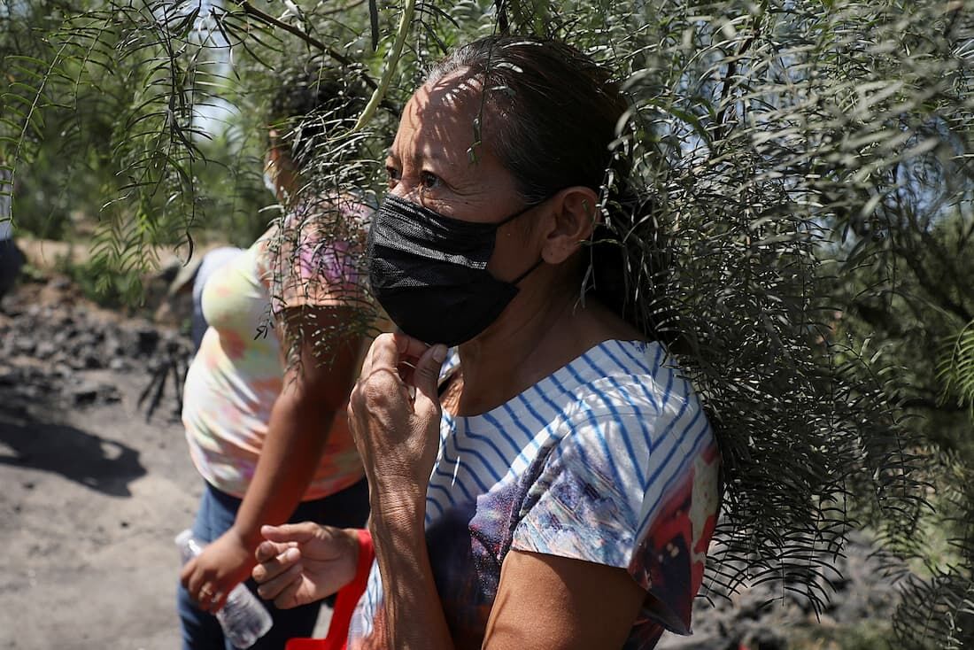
depth reading for the pastel tie-dye shirt near (258, 358) = 1716 mm
the mask ear loop near (539, 259) distance to camera = 1201 mm
the pastel tie-dye shirt near (258, 358) / the mask ear loop near (539, 259) distance = 610 mm
depth to the surface at (420, 150) = 1178 mm
distance from camera to the black face mask = 1198 mm
the surface at (747, 361) camera distance = 1148 mm
the surface at (597, 353) depth from viewpoint = 1168 mm
camera depth of the surface at (627, 455) = 1079 mm
